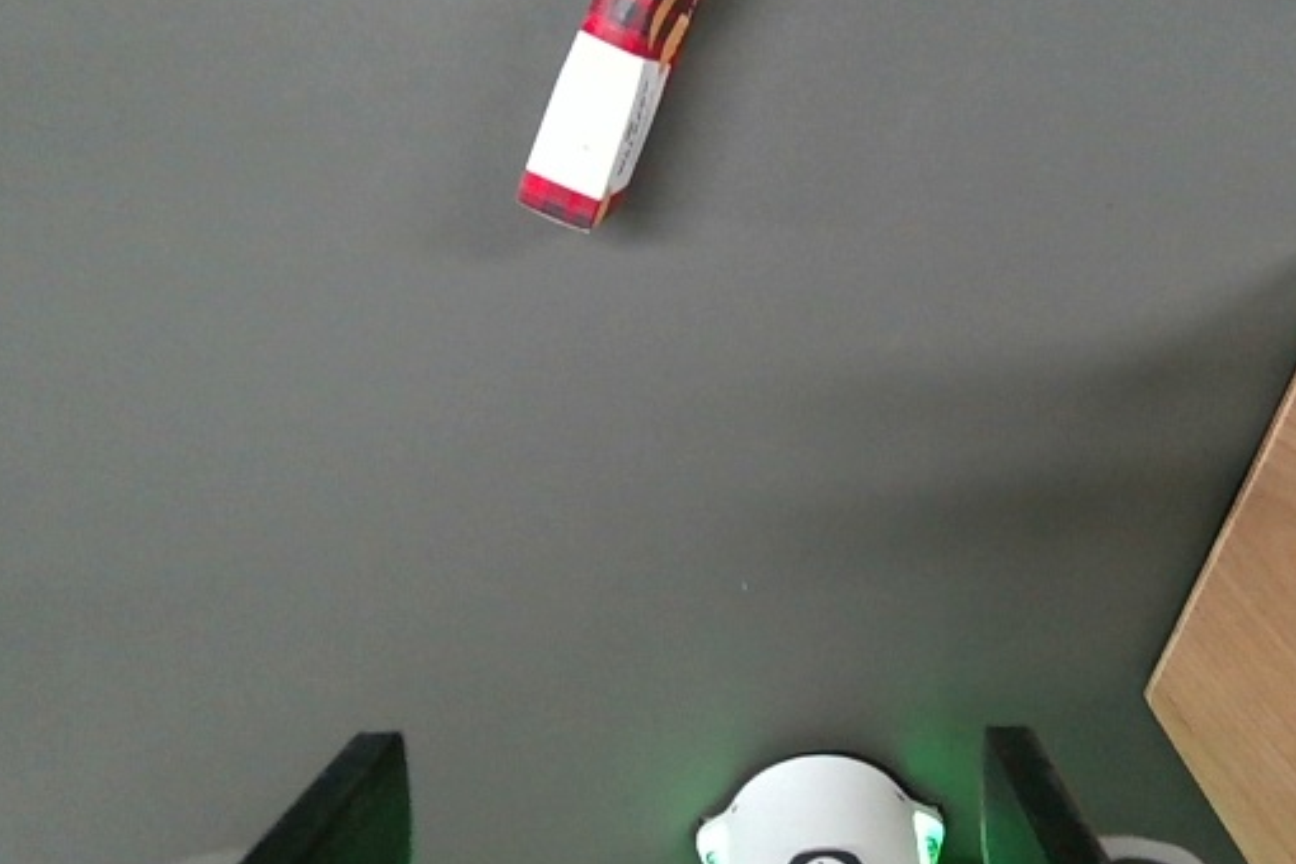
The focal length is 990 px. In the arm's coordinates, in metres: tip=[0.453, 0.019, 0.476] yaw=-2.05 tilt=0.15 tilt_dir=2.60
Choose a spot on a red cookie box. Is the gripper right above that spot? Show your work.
Red cookie box: pixel (644, 16)
Going straight down, the gripper lands at: (743, 267)
Offset right in the image ≈ -0.042 m
Offset up in the image ≈ 0.138 m
Image right, in the arm's axes = (cos(yaw), sin(yaw)) = (cos(-2.05), sin(-2.05)) = (-0.461, -0.887)
Image up, in the arm's axes = (-sin(yaw), cos(yaw)) = (0.887, -0.461)
Move = offset right * image right + offset up * image up = -0.042 * (-0.461, -0.887) + 0.138 * (0.887, -0.461) = (0.142, -0.026) m
Target = tip + move = (0.453, 0.019) + (0.142, -0.026) = (0.595, -0.007) m
Distance to move = sqrt(0.142^2 + (-0.026)^2) = 0.144 m
Lined up (within 0.02 m)? 0.144 >= 0.02, so no
